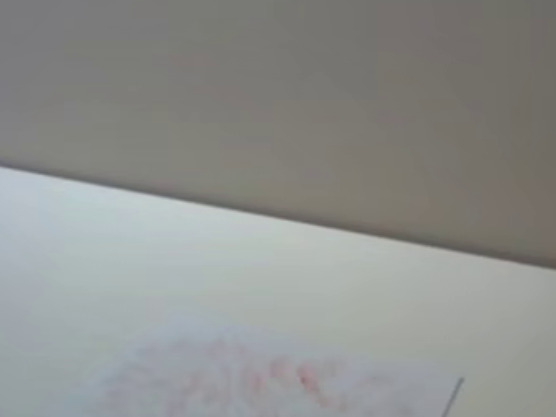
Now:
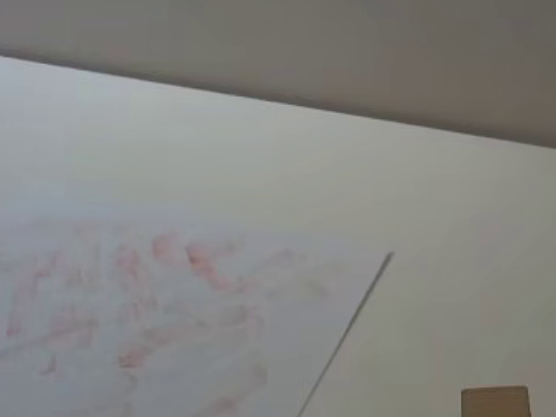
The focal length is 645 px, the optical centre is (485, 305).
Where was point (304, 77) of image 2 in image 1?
[386, 213]
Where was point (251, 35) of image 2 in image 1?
[343, 179]
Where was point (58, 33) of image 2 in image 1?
[185, 175]
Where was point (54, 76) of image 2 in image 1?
[181, 211]
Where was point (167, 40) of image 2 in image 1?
[273, 181]
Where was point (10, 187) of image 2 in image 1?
[157, 313]
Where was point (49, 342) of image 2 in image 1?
out of view
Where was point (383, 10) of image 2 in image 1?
[455, 162]
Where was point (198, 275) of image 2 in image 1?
[309, 394]
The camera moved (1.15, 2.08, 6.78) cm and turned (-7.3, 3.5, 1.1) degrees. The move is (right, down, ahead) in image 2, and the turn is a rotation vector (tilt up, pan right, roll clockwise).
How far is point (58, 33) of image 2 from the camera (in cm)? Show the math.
Match in image 1: (185, 175)
Lens distortion: too large to triangulate
Depth by eye ≈ 49.5 cm
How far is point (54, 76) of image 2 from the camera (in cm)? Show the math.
Match in image 1: (181, 211)
Lens distortion: too large to triangulate
Depth by eye ≈ 47.7 cm
